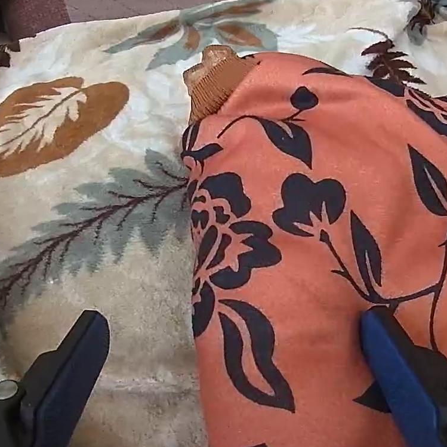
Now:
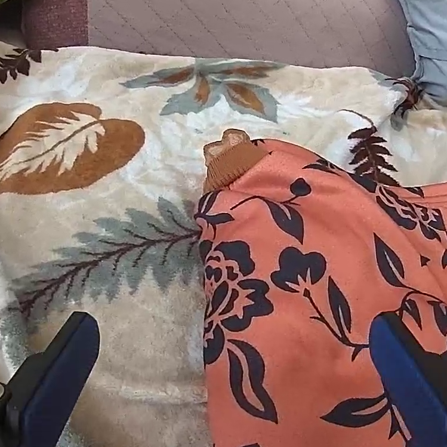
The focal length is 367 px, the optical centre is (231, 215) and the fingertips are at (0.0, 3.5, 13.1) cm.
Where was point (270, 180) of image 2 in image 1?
[264, 95]
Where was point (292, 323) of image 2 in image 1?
[306, 276]
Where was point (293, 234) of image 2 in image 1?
[298, 157]
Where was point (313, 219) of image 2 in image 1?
[323, 135]
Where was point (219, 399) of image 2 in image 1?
[211, 383]
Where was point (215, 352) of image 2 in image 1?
[204, 319]
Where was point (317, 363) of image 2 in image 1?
[344, 327]
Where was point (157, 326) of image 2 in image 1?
[147, 297]
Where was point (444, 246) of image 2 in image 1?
out of view
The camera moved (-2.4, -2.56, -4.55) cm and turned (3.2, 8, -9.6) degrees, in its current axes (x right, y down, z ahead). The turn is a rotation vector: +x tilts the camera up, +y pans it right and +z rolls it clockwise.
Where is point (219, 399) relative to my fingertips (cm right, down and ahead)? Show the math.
Match in image 1: (211, 383)
Lens distortion: noticeable, but triangulation still works here
With the camera's turn undone = (211, 383) rotated by (-3.2, -8, 9.6) degrees = (127, 402)
Disparity in x = 127 - 219 = -92 px
Pixels from centre = 127 - 231 = -104 px
Depth = (focal length * move right - pixels from centre * move ahead) / disparity = (367 * (-2.4) - (-104) * (-4.55)) / (-92) = (-880.8 - 473.2) / (-92) = -1354 / (-92) = 14.7 cm
Right of the camera ≈ -0.5 cm
Down from the camera ≈ 8.1 cm
Offset = (right, down, depth) - fingertips = (-0.5, 8.1, 14.7) - (0.0, 3.5, 13.1) = (-0.5, 4.6, 1.6) cm
Between the fingers? no
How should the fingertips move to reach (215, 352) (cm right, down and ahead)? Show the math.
Match in image 1: (204, 319)
Lens distortion: small
With the camera's turn undone = (204, 319) rotated by (-3.2, -8, 9.6) degrees = (131, 334)
Disparity in x = 131 - 215 = -84 px
Pixels from centre = 131 - 231 = -100 px
Depth = (focal length * move right - pixels from centre * move ahead) / disparity = (367 * (-2.4) - (-100) * (-4.55)) / (-84) = (-880.8 - 455) / (-84) = -1335.8 / (-84) = 15.9 cm
Right of the camera ≈ -0.7 cm
Down from the camera ≈ 6.3 cm
Offset = (right, down, depth) - fingertips = (-0.7, 6.3, 15.9) - (0.0, 3.5, 13.1) = (-0.7, 2.8, 2.8) cm
Between the fingers? no
